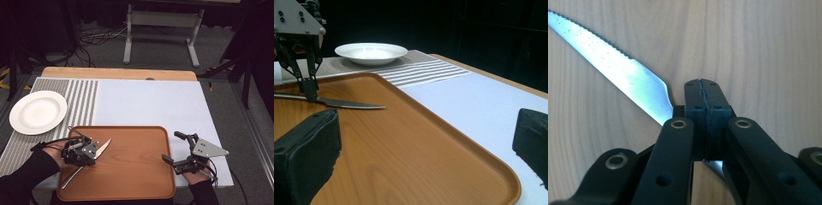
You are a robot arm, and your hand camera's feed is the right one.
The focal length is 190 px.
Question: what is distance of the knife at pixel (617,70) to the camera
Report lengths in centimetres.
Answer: 11.4

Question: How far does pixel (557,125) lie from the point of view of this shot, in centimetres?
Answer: 11.7

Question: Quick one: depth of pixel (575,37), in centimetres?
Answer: 11.4

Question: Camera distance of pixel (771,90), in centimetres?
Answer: 11.4

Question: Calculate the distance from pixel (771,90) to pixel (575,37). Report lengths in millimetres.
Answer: 127

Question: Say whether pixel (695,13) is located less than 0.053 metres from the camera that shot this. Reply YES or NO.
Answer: NO.

